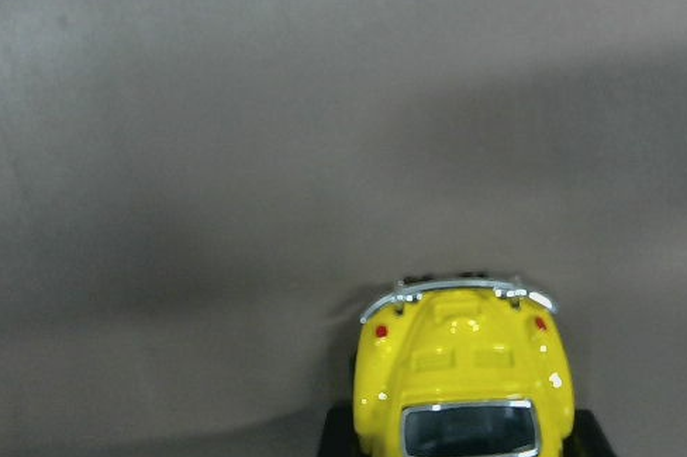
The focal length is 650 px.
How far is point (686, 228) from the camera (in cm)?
14.2
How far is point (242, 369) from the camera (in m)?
0.149
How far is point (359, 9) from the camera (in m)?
0.130
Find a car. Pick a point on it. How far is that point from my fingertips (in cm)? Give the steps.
Where the fingertips would meet: at (456, 446), depth ~ 16.0 cm
Car: at (463, 394), depth ~ 13.0 cm
Forward = object depth - fingertip depth = 13.0 - 16.0 = -3.0 cm
Right of the fingertips ~ -0.1 cm
Down from the fingertips ~ -2.2 cm
Distance = sqrt(forward**2 + right**2 + down**2) = sqrt((-3.0)**2 + (-0.1)**2 + (-2.2)**2) = 3.7 cm
